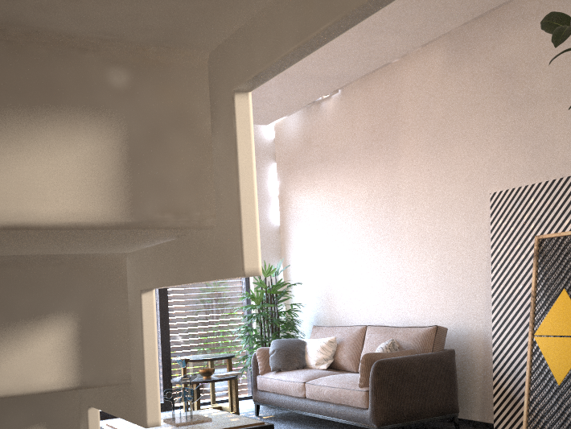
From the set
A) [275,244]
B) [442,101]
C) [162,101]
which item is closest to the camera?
[162,101]

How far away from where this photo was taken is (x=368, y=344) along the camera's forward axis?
6.84m

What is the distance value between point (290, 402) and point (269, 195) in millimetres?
3213

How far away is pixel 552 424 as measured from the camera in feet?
17.4

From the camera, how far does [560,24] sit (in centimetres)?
429

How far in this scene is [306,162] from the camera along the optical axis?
8.77m

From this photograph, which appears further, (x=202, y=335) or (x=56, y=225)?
(x=202, y=335)

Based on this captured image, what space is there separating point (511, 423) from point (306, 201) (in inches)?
155

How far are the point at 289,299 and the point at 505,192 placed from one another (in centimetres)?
383

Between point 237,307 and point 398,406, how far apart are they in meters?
3.66

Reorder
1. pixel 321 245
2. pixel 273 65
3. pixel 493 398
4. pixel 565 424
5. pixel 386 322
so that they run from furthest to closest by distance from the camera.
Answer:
1. pixel 321 245
2. pixel 386 322
3. pixel 493 398
4. pixel 565 424
5. pixel 273 65

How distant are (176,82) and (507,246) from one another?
555cm

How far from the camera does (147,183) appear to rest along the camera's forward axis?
65 centimetres

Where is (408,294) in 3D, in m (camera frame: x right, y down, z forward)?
(1.22, 0.79, 7.05)

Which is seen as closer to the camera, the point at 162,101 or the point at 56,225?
the point at 56,225

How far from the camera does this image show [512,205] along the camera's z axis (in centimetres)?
587

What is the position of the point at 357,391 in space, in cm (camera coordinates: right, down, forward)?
(60, 148, 592)

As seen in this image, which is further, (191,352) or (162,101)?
(191,352)

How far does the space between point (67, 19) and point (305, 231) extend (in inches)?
323

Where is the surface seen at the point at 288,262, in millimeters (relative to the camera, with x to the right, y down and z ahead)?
(36, 622, 9143)

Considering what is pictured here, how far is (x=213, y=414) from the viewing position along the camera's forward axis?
233 inches

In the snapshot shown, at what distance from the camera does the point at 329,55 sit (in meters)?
6.57

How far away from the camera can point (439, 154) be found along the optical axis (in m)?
6.68
